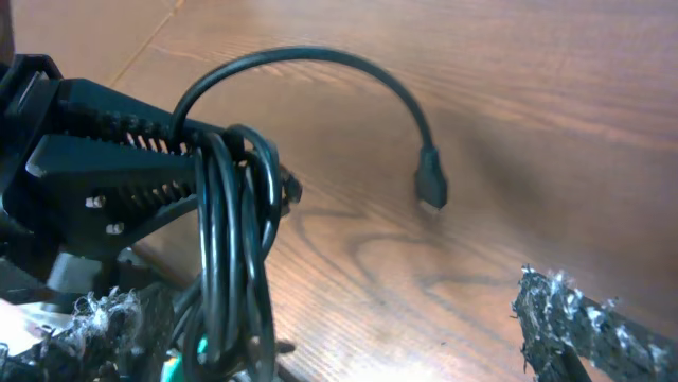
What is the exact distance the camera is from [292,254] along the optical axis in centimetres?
45.4

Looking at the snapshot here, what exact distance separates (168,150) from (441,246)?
0.310 metres

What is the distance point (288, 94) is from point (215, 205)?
501 millimetres

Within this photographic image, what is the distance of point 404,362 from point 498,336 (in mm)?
96

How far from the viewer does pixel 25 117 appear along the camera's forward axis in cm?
13.6

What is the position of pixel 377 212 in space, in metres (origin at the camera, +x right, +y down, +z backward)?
(0.053, 0.030, -0.436)

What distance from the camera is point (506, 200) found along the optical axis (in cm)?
38.3

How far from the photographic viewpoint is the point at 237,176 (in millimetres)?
137

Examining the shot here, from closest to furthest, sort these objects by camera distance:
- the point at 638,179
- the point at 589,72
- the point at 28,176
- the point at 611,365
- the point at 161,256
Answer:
the point at 611,365 → the point at 28,176 → the point at 638,179 → the point at 589,72 → the point at 161,256

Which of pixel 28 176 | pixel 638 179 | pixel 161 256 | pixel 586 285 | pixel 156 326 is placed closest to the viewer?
pixel 156 326

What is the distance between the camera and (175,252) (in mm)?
535

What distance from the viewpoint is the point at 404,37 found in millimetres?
557

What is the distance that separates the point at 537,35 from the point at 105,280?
2.109ft

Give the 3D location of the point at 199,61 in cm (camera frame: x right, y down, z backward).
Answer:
(-30.3, -28.5, -76.1)

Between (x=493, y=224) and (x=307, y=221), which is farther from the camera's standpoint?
(x=307, y=221)

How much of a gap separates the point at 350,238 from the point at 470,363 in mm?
187

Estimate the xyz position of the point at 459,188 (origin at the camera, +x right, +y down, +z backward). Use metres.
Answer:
(0.147, -0.001, -0.409)

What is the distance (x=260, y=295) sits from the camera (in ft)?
0.408

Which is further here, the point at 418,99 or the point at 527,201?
the point at 418,99

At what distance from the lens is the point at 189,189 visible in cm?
16.5

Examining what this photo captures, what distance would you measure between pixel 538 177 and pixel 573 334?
1.170ft

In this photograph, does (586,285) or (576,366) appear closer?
(576,366)

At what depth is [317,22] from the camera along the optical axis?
66.2 cm
